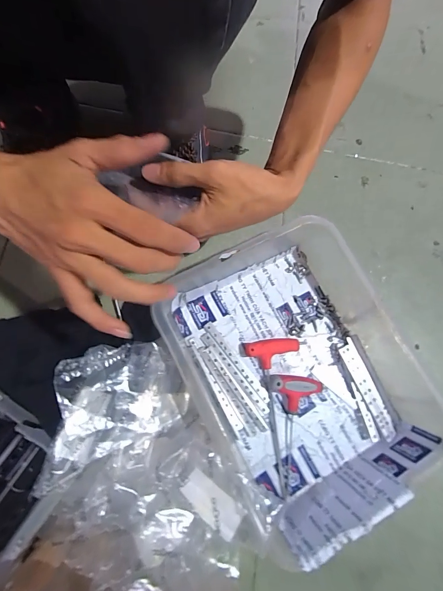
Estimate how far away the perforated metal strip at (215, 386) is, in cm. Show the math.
Endpoints: (196, 341), (240, 430)
Physical span ≈ 13.4 cm
Span in the image = √((240 − 196)² + (430 − 341)²) = 99 px
Focal length ≈ 310 px
Distance from the camera = focal length × physical span / span in the image = 310 × 13.4 / 99 = 42.0 cm
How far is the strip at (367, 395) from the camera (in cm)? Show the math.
Endpoints: (344, 345), (391, 439)
Physical span ≈ 15.2 cm
Span in the image = √((391 − 344)² + (439 − 345)²) = 105 px
Distance from the camera = focal length × physical span / span in the image = 310 × 15.2 / 105 = 44.9 cm
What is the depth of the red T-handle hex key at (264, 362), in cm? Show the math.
Endpoints: (283, 338), (283, 498)
Physical span ≈ 21.2 cm
Span in the image = 498 − 338 = 160 px
Distance from the camera = focal length × physical span / span in the image = 310 × 21.2 / 160 = 41.1 cm
